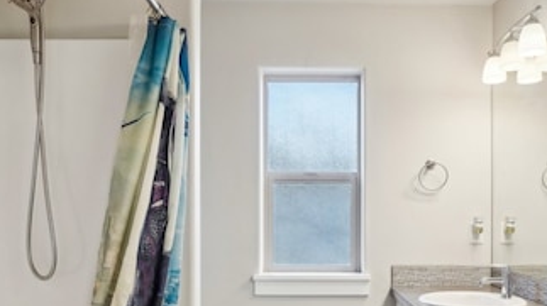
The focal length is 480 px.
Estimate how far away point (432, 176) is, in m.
2.789
